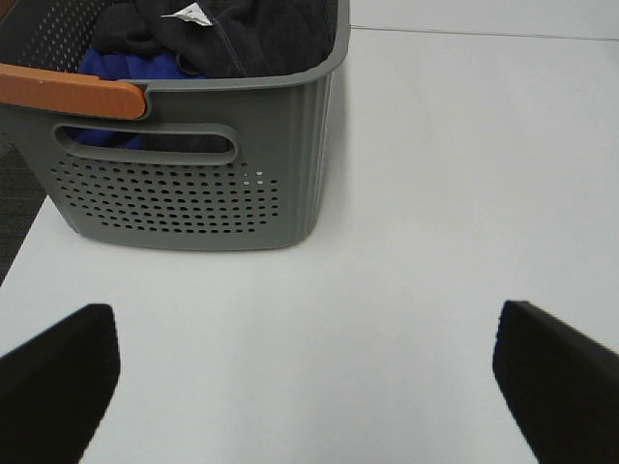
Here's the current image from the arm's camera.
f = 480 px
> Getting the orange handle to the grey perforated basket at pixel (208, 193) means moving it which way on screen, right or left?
right
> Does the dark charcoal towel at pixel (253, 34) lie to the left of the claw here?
yes
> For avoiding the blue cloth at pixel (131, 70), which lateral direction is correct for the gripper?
right
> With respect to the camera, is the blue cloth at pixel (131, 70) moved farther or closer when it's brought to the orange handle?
closer
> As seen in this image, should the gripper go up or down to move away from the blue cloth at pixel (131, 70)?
down
